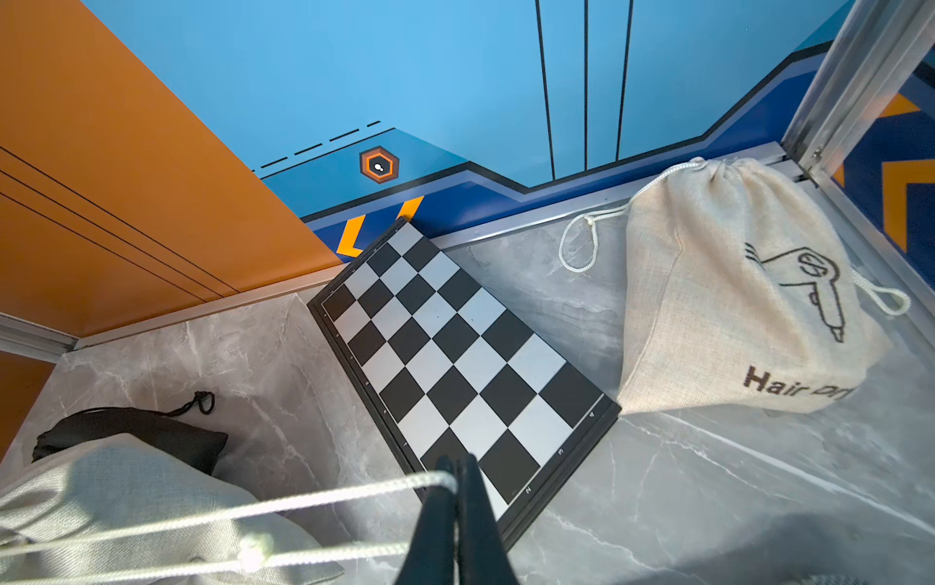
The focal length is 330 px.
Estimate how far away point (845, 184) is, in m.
0.35
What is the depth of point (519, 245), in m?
0.39
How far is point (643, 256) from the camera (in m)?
0.28
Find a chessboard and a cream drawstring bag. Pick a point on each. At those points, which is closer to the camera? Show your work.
Chessboard: at (462, 382), depth ≈ 29.6 cm
Cream drawstring bag: at (748, 325), depth ≈ 21.7 cm
Comparison: 21.7 < 29.6
Answer: cream drawstring bag
